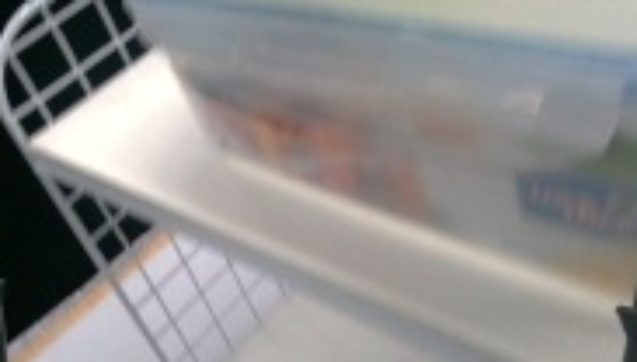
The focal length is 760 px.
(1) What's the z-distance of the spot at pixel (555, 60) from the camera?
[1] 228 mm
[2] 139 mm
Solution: [2]
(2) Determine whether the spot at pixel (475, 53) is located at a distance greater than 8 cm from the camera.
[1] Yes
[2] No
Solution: [1]
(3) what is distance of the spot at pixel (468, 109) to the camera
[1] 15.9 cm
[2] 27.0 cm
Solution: [1]
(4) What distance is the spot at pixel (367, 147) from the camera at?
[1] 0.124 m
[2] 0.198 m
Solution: [2]
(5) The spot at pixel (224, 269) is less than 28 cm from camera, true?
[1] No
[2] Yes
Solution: [1]
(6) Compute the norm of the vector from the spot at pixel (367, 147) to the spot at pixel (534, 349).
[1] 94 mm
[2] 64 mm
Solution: [2]
